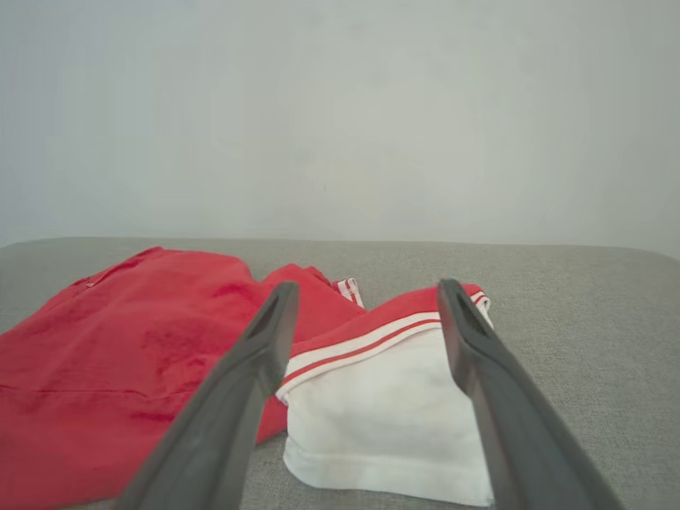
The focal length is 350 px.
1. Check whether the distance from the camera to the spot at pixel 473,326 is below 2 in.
No
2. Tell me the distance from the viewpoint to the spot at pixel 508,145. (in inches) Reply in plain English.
Looking through the camera, the spot at pixel 508,145 is about 21.4 in away.
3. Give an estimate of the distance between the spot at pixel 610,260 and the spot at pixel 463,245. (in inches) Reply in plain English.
distance from the spot at pixel 610,260 to the spot at pixel 463,245 is roughly 7.1 in
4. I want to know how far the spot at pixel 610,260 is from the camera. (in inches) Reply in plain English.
Relative to the camera, the spot at pixel 610,260 sits at a depth of 15.6 in.
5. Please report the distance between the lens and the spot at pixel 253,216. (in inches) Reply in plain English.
The camera sees the spot at pixel 253,216 at a depth of 27.6 in.
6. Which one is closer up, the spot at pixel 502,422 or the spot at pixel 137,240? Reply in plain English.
Between the spot at pixel 137,240 and the spot at pixel 502,422, the nearer to the camera turns out to be the spot at pixel 502,422.
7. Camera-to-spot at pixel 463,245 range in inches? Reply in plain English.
Seen from the camera, the spot at pixel 463,245 lies at a depth of 18.0 in.
